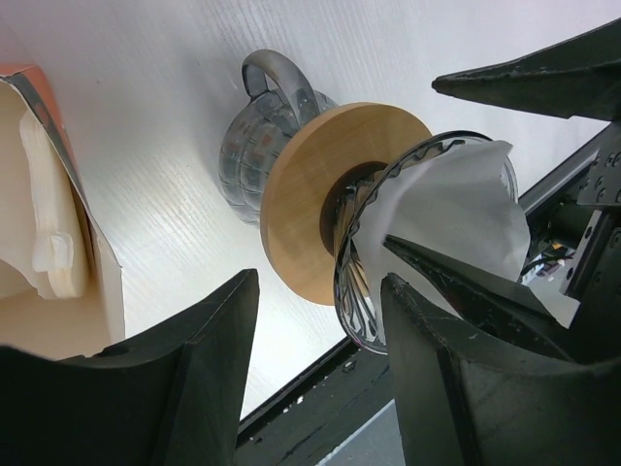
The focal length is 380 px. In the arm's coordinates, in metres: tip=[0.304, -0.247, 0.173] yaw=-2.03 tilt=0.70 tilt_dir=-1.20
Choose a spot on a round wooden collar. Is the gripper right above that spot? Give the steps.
Round wooden collar: at (354, 135)
Spot straight below the gripper: (270, 241)
Error right in the picture ≈ 0.048 m
Error up in the picture ≈ 0.048 m
Picture right, in the arm's axes = (cos(yaw), sin(yaw)) = (cos(-2.03), sin(-2.03)) = (-0.443, -0.896)
Picture up, in the arm's axes = (-sin(yaw), cos(yaw)) = (0.896, -0.443)
Move = error right · picture right + error up · picture up = 0.048 · (-0.443, -0.896) + 0.048 · (0.896, -0.443) = (0.022, -0.064) m
Goal = tip + move = (0.304, -0.247) + (0.022, -0.064) = (0.326, -0.311) m
Length of the move = √(0.022² + (-0.064)²) = 0.068 m
Lined up (within 0.02 m)? 0.068 ≥ 0.02, so no
